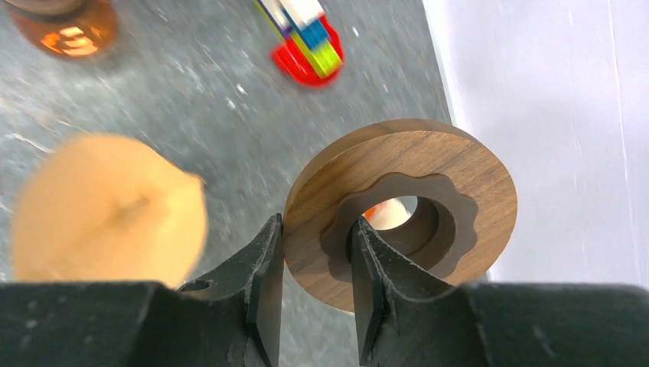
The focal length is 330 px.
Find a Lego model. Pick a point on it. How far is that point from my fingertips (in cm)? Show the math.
Where the fingertips would meet: at (319, 221), depth: about 15.0 cm
Lego model: at (309, 56), depth: about 43.3 cm
Ahead = object depth - fingertip depth = 43.3 - 15.0 = 28.3 cm
Right of the fingertips: about -1.6 cm
Down from the fingertips: about -18.4 cm
Total distance = sqrt(ahead^2 + right^2 + down^2) = sqrt(28.3^2 + (-1.6)^2 + (-18.4)^2) = 33.8 cm
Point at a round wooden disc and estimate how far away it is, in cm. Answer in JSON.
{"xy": [422, 151], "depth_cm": 12.3}
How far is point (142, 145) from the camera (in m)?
0.193
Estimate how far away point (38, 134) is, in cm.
34.7
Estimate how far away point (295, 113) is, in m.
0.471
